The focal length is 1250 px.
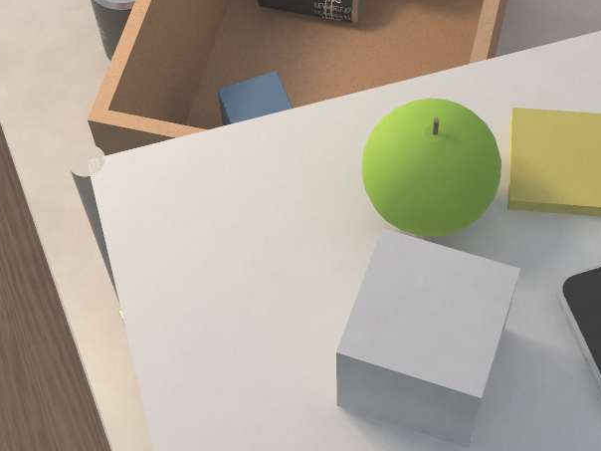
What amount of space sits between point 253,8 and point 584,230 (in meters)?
0.780

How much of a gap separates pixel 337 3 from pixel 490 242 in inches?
27.57

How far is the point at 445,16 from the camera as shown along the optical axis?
51.76 inches

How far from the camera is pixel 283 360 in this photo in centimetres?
58.0

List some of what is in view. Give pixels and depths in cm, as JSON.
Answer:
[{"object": "tile", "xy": [565, 162], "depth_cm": 61.7}, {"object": "cube", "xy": [424, 337], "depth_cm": 51.7}]

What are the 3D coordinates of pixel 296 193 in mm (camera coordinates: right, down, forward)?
(-2, -16, 623)

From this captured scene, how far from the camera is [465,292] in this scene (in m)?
0.526

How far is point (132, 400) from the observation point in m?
1.122

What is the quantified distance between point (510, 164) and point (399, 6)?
2.409 ft

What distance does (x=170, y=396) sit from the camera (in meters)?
0.574

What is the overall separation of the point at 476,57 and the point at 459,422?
54.1 centimetres

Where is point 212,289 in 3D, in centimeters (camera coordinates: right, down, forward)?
(-4.2, 3.0, 59.9)

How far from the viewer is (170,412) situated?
57.0cm

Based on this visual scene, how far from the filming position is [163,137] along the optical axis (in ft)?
3.276

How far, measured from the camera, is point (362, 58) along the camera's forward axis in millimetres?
1292
